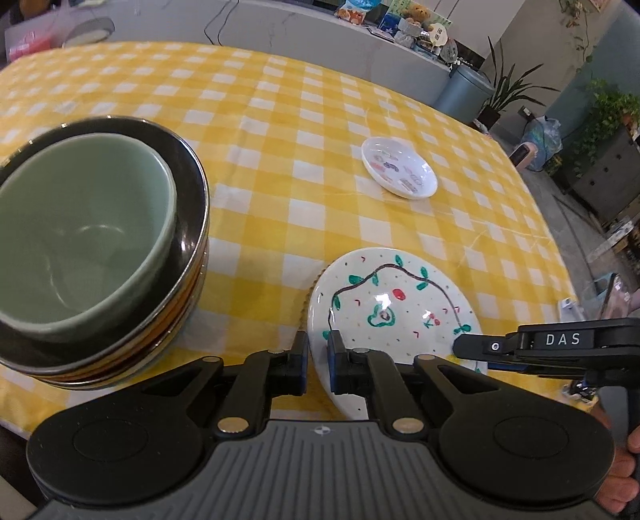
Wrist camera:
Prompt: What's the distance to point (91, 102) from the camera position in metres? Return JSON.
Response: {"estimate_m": 0.241}

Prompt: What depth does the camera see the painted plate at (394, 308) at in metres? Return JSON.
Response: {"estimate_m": 0.205}

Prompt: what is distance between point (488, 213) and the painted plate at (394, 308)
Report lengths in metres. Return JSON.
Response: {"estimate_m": 0.265}

